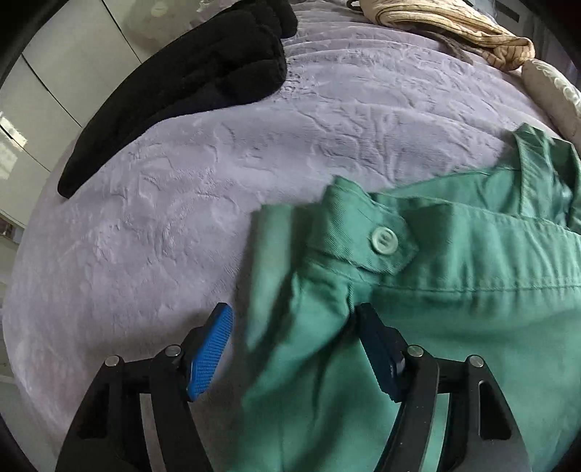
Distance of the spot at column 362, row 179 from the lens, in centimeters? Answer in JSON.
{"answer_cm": 15.0}
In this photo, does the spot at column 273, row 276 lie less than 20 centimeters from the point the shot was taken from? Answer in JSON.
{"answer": true}
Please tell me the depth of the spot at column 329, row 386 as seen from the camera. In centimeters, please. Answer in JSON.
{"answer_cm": 9.5}
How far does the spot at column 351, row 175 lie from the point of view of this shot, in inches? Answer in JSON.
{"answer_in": 6.0}
